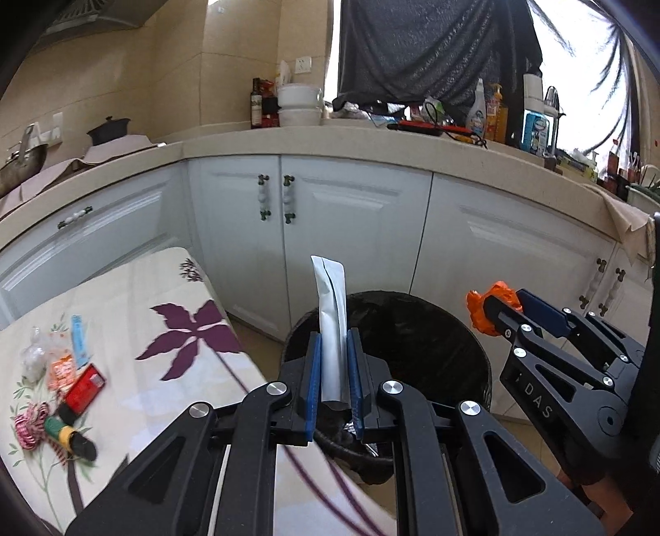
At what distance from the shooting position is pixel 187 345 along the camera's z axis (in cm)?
20.7

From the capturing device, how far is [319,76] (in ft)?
2.818

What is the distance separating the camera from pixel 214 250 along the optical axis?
2.699 feet

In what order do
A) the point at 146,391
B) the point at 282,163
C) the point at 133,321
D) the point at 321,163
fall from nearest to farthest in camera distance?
1. the point at 146,391
2. the point at 133,321
3. the point at 321,163
4. the point at 282,163

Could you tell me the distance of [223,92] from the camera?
724 millimetres

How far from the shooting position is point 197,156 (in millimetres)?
626

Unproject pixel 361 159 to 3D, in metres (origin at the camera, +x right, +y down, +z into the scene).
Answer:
(0.053, -0.222, 0.441)

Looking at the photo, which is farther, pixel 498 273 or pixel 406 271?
pixel 406 271

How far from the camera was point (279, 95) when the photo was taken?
0.809 meters

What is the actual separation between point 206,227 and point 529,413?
2.977ft

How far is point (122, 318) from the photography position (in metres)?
0.224

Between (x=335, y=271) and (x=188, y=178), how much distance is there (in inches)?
31.57

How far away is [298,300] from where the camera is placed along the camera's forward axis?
74.4cm

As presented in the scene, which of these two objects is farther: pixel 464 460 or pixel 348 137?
pixel 348 137

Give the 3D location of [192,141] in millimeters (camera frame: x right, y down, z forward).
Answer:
(-427, -411, 601)

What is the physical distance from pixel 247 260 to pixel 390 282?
449mm

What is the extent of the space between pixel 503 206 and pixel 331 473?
1.519ft
